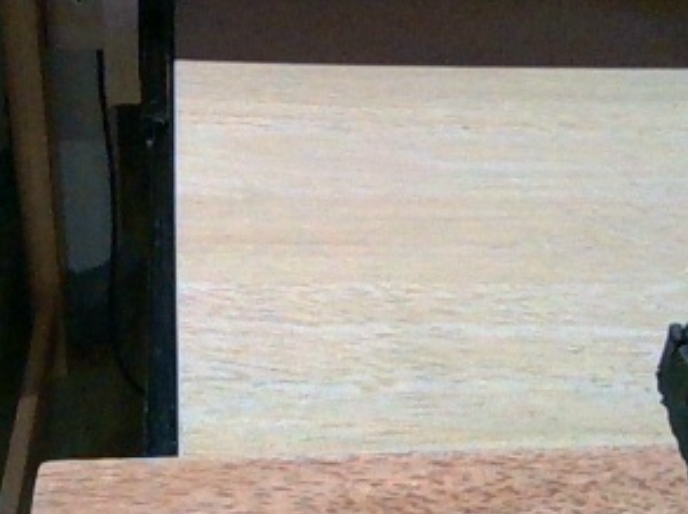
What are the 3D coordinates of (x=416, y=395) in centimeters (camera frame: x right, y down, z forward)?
(1.5, 2.9, 20.6)

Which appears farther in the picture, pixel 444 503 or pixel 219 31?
pixel 219 31

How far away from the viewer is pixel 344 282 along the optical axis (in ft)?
0.77

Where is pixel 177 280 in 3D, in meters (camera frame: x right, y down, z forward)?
(-0.041, 0.006, 0.227)

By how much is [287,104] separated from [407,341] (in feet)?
0.38

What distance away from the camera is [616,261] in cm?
25.5

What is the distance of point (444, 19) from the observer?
1.207ft

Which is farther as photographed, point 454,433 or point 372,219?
point 372,219

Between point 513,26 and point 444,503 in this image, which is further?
point 513,26

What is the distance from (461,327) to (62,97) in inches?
29.56

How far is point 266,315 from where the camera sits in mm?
220

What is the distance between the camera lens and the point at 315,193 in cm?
26.5

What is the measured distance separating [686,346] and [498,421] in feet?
0.33

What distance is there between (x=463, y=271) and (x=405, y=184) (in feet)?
0.13

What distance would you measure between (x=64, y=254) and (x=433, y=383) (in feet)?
2.81

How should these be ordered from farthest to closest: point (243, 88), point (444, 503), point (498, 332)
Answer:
point (243, 88) > point (498, 332) > point (444, 503)

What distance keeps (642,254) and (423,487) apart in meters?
0.12

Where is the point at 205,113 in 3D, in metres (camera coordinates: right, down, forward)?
(-0.044, -0.045, 0.293)

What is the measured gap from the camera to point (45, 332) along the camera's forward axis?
987mm

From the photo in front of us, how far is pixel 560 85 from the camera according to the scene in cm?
33.4

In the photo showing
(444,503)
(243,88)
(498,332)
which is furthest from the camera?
(243,88)

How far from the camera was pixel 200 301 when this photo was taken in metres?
0.22

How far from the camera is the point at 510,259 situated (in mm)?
251
